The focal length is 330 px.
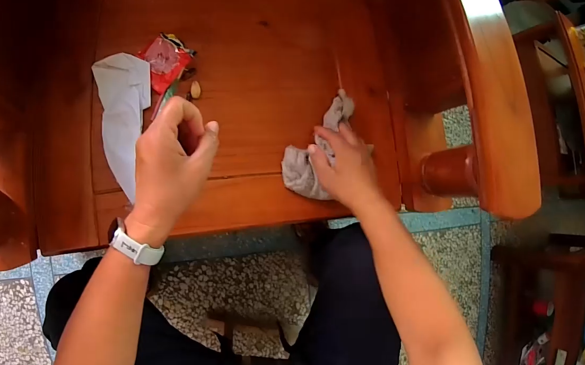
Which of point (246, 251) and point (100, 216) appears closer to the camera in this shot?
point (100, 216)

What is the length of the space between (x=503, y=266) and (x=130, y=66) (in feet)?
4.96

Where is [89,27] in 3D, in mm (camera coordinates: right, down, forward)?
(-312, -259, 400)

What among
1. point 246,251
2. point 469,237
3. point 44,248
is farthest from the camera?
point 469,237

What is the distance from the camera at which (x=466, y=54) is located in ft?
1.24

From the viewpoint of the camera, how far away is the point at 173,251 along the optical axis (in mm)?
779

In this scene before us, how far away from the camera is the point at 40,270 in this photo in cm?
64.4

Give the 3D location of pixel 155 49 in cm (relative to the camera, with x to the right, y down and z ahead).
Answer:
(-19.7, -20.2, 42.3)

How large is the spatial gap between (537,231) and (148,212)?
1.78 meters

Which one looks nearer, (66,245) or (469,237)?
(66,245)

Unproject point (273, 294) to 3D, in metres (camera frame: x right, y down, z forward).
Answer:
(-0.052, 0.303, 0.852)

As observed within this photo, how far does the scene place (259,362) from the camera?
527 mm

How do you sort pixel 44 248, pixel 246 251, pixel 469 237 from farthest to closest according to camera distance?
pixel 469 237, pixel 246 251, pixel 44 248

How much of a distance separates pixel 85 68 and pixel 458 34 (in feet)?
1.75

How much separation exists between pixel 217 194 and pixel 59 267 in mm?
566

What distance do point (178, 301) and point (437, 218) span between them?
89.0 centimetres

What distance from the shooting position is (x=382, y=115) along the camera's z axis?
549 mm

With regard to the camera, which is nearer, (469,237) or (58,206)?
(58,206)

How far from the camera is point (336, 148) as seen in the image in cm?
44.4

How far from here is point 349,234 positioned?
508mm

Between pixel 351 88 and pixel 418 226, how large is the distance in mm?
671

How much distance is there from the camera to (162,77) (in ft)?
1.39

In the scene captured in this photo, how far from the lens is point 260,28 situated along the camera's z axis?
0.50m
